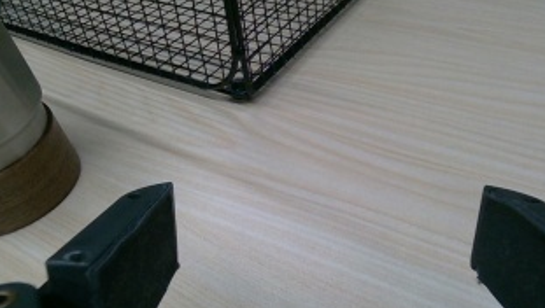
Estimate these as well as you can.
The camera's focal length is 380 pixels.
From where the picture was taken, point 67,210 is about one hundred eighty-four millimetres away.
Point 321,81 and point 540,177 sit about one hundred thirty-four millimetres from each other.
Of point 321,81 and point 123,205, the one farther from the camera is point 321,81.
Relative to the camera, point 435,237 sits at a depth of one hundred fifty-eight millimetres.
